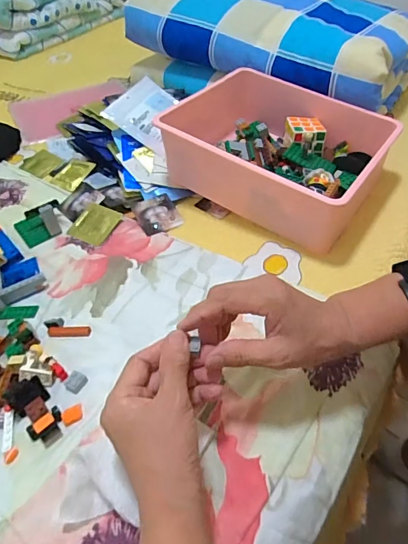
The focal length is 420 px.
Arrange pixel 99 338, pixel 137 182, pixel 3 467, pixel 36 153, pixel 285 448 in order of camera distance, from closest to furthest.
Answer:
1. pixel 285 448
2. pixel 3 467
3. pixel 99 338
4. pixel 137 182
5. pixel 36 153

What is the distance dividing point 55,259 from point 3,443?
0.236m

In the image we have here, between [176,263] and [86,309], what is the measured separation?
0.120 meters

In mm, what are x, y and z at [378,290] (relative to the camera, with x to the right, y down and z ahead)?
(166, 16, 393)

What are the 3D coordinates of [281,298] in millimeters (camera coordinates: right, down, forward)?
(66, 19, 357)

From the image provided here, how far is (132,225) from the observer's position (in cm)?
64.5

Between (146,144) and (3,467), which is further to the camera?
(146,144)

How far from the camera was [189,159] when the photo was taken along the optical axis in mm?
626

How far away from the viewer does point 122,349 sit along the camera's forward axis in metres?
0.509

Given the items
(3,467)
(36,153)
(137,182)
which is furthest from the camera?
(36,153)

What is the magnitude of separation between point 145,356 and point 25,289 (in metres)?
0.270

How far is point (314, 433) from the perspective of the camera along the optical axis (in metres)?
0.419

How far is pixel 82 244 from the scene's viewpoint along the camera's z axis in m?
0.636

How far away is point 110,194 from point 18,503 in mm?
403

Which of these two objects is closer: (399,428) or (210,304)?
(210,304)

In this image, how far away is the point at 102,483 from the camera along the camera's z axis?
394mm

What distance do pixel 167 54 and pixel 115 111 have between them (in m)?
0.216

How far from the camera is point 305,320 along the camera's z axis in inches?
14.16

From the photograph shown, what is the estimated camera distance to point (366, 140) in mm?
626

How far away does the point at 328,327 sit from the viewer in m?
0.367

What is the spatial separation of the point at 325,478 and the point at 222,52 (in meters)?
0.674

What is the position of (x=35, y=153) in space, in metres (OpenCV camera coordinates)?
(-0.309, -0.230, 0.827)
